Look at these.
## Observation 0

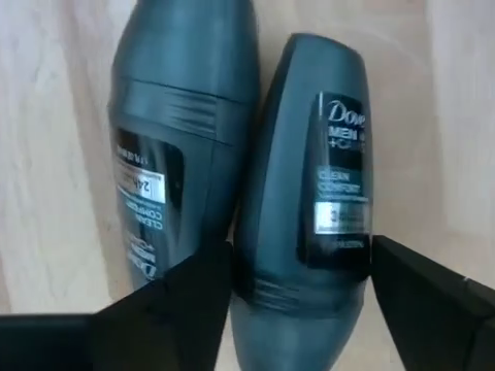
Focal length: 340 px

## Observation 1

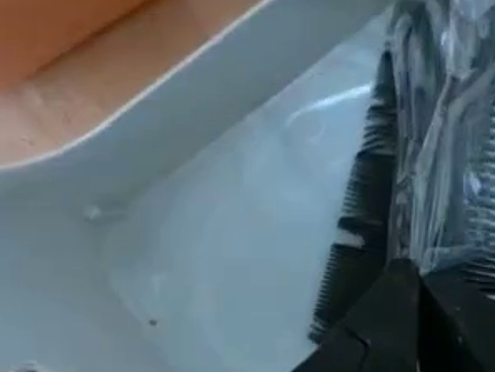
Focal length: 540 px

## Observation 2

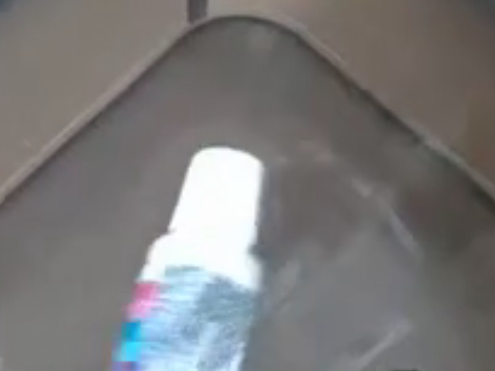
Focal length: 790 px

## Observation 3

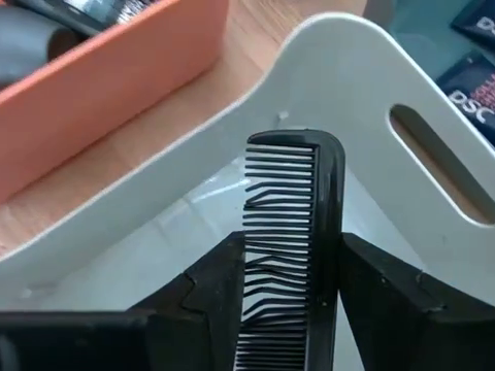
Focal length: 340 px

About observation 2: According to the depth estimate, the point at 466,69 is 21 centimetres from the camera.
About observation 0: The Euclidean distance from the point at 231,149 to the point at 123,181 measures 3 centimetres.
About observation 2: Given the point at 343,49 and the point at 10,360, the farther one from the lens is the point at 343,49.
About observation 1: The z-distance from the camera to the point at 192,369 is 23 centimetres.
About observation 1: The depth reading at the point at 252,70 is 19 centimetres.
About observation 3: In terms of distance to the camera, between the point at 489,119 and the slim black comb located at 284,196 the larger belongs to the point at 489,119.
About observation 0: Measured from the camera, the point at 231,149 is 10 centimetres away.
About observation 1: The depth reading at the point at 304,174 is 22 centimetres.
